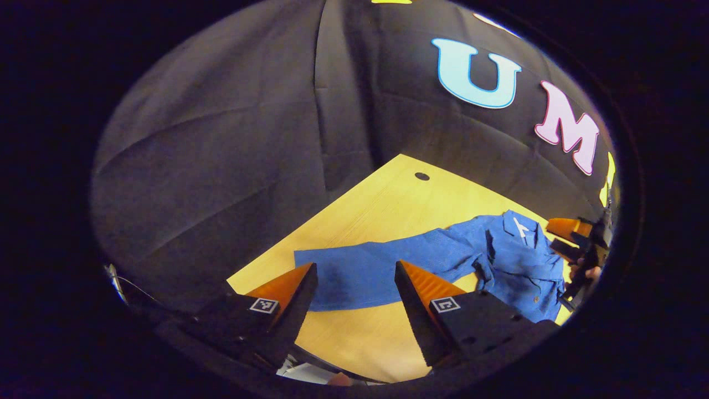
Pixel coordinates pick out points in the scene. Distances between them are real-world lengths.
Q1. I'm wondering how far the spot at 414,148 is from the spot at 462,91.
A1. Roughly 0.349 m.

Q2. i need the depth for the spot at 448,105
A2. Its depth is about 0.455 m.

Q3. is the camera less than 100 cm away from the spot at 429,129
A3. yes

